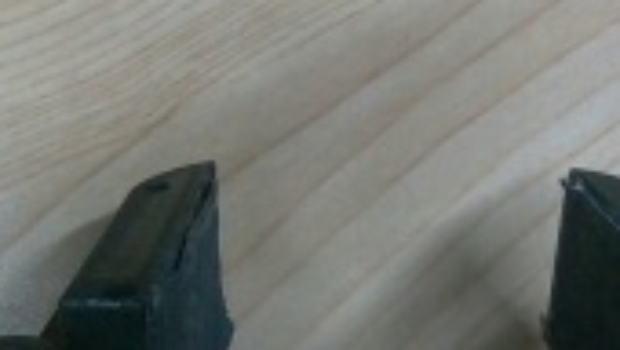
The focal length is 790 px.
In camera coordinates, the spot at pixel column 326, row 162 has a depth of 0.120 metres.
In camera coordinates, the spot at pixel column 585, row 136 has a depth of 0.125 metres.
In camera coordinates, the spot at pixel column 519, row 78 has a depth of 0.129 metres.
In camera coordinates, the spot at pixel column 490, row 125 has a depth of 0.124 metres.
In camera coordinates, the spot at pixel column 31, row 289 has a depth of 0.109 metres.
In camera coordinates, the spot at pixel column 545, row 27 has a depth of 0.133 metres.
